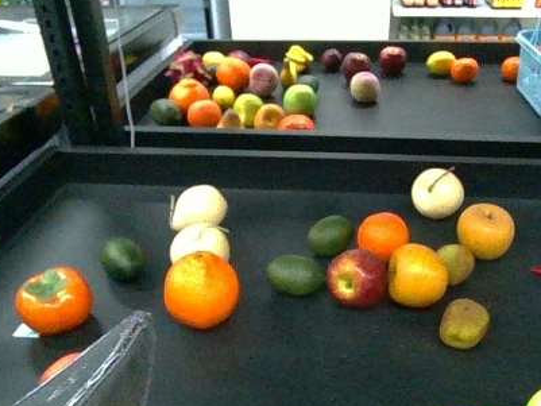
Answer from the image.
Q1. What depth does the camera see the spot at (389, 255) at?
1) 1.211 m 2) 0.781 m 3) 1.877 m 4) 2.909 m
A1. 2) 0.781 m

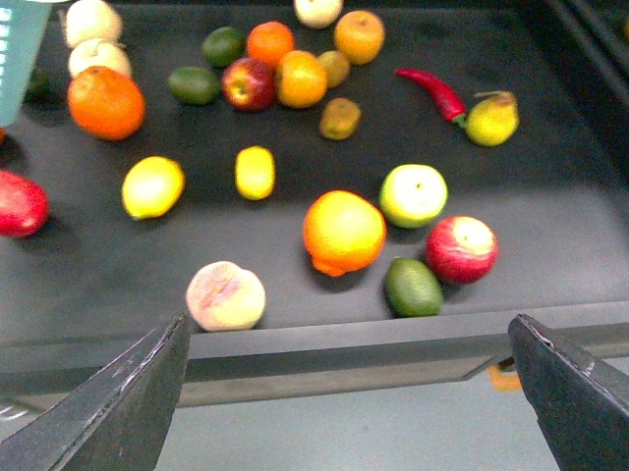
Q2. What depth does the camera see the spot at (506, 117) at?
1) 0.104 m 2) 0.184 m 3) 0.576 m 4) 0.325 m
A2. 3) 0.576 m

